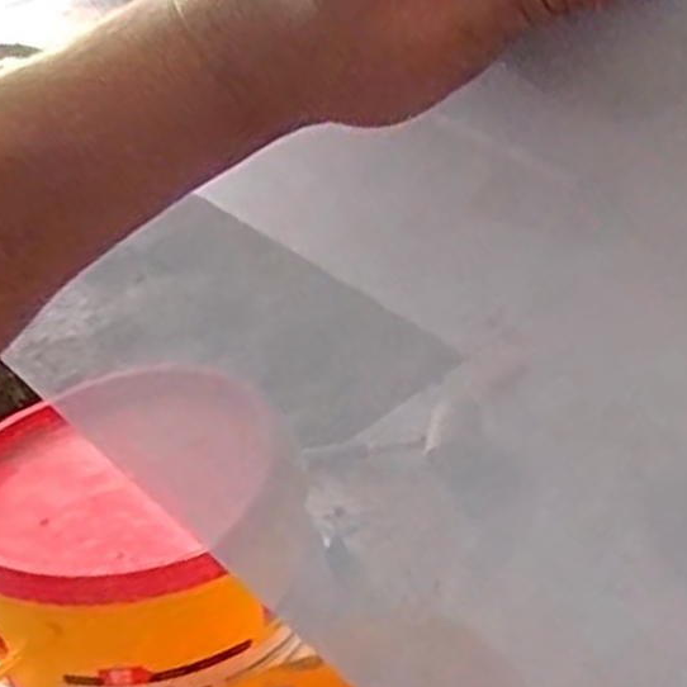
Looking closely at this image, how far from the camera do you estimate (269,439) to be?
2.720ft

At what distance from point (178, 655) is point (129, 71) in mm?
622

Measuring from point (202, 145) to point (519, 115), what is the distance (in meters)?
0.087

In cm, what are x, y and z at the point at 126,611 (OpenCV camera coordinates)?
(-16.0, 20.1, 77.5)

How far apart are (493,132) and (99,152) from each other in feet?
0.351

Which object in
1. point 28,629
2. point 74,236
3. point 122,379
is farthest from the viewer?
point 122,379

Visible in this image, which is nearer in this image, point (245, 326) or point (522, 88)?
point (522, 88)

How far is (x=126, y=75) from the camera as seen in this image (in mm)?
286

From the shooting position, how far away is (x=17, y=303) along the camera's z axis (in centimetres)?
31.2

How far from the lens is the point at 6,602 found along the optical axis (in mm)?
781

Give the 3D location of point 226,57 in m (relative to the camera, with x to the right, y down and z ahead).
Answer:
(-0.029, -0.074, 0.278)

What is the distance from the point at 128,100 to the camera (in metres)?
0.286

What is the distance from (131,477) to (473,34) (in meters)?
0.731

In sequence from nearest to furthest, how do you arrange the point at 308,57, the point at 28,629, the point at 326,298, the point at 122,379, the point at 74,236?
the point at 308,57, the point at 74,236, the point at 28,629, the point at 122,379, the point at 326,298

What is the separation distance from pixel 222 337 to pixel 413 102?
1.531 metres

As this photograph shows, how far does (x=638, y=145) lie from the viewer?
0.260 m

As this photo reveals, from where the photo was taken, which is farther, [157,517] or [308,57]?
[157,517]

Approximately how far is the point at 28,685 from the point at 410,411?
2.095 ft

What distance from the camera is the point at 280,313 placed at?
1765 mm

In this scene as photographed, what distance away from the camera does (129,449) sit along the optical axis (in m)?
0.937

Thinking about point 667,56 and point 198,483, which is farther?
point 198,483

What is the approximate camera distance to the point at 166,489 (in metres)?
0.877

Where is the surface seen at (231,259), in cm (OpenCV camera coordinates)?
(-18.5, -14.1, 179.1)
